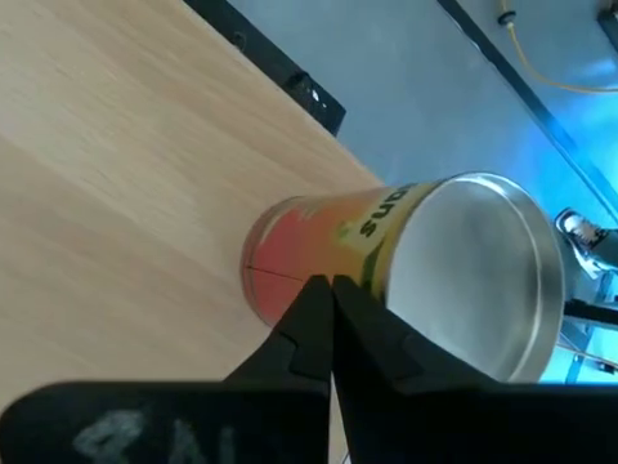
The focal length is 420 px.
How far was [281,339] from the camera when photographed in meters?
0.071

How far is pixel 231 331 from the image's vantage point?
0.185 metres

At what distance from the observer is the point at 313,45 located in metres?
1.295

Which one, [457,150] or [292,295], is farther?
[457,150]

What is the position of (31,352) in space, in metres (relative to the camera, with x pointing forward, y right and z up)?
(0.148, -0.103, -0.045)

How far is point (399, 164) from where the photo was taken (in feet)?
4.810

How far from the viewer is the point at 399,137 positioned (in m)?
1.468

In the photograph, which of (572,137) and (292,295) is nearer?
(292,295)

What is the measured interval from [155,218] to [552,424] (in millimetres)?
158

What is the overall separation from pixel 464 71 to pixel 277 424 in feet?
5.901

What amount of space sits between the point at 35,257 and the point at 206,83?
9.7cm

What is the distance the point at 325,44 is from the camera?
4.318 ft

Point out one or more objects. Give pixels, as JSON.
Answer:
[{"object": "orange can", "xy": [411, 270]}]

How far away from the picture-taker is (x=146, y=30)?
165 mm

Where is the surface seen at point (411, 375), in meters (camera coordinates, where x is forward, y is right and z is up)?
(0.061, 0.015, -0.021)

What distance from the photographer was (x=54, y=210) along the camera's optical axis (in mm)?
151

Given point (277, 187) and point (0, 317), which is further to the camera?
point (277, 187)

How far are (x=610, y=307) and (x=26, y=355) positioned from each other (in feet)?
7.391
